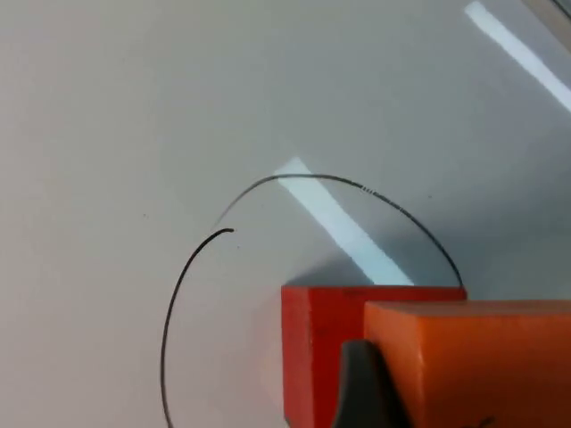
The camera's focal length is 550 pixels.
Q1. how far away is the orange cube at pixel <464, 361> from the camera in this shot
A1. 91 millimetres

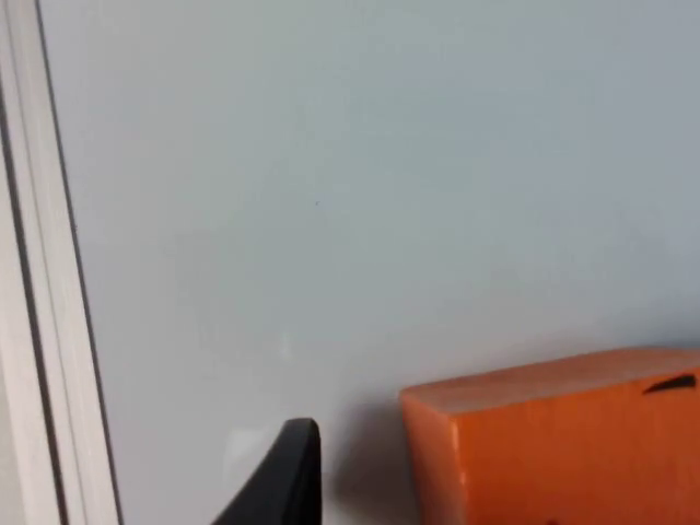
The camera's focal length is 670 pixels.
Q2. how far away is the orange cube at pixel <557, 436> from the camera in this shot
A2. 98 millimetres

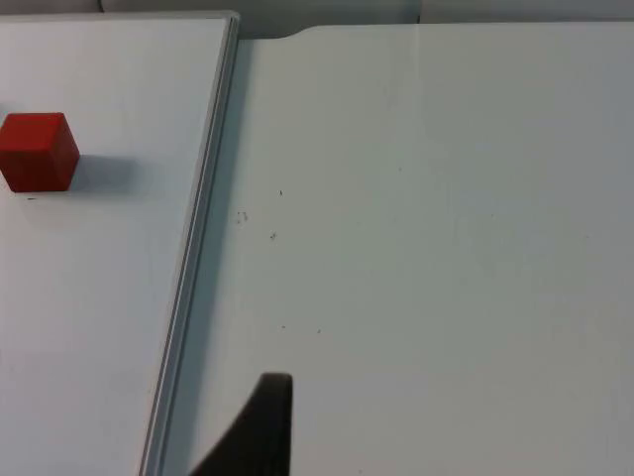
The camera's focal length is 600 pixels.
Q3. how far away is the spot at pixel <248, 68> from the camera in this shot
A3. 694 millimetres

